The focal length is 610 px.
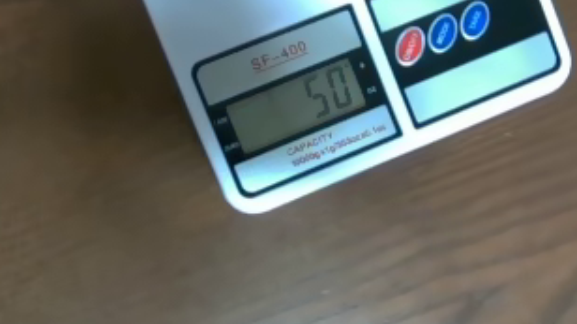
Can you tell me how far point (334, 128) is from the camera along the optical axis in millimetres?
236

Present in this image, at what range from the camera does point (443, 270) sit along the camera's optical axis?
247 mm

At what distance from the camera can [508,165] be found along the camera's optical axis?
25.4 centimetres

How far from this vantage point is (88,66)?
0.249 meters

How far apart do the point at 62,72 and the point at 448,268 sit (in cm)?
17.7

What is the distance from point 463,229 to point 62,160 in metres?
0.165

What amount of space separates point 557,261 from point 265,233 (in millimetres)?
122

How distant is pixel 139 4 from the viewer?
25.4 centimetres

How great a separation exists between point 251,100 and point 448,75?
0.256 feet

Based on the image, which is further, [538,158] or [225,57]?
[538,158]

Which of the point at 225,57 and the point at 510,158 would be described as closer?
the point at 225,57

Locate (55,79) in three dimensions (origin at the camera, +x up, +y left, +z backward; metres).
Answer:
(0.033, 0.095, -0.248)

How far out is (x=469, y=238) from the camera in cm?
24.9

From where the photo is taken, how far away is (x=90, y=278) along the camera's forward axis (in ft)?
0.783

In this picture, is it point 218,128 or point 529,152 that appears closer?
point 218,128

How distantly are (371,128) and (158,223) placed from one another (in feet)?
0.304

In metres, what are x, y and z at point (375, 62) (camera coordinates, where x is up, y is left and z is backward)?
(0.038, -0.034, -0.238)

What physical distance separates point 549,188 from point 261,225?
122 mm

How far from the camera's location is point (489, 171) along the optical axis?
0.832ft

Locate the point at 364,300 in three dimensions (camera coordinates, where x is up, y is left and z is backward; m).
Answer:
(-0.056, -0.031, -0.244)

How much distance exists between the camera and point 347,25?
23.7 cm
